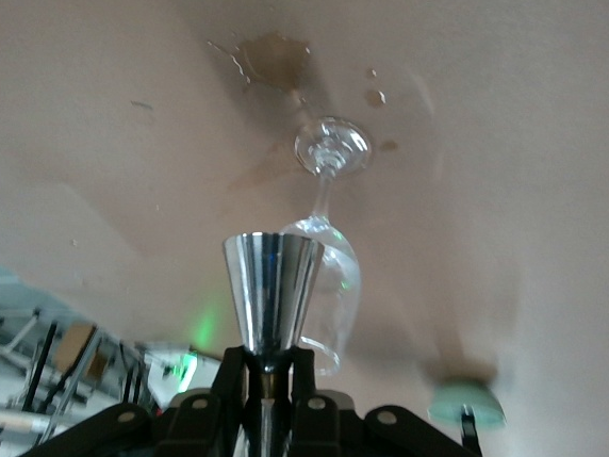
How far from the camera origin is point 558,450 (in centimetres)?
101.4

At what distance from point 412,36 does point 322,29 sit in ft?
0.20

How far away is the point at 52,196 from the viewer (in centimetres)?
51.5

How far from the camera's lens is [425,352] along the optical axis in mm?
689

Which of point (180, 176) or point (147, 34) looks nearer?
point (147, 34)

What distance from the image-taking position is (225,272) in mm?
595

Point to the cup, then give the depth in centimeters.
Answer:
[270,289], 15.0 centimeters

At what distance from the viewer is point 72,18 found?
0.32 metres

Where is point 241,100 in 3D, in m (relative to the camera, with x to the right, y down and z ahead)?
(-0.054, -0.109, 0.351)

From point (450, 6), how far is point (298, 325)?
23.0 centimetres

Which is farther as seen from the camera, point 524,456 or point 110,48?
point 524,456

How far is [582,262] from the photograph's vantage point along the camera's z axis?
1.444ft

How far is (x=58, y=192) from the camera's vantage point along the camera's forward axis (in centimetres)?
50.6

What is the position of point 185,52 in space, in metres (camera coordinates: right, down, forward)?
(-0.094, -0.138, 0.323)

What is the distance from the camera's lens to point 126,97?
36.9 cm

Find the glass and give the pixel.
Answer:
[323, 250]

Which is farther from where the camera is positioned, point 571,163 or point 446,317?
point 446,317

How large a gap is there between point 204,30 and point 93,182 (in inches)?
10.35

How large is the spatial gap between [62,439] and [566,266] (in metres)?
0.49
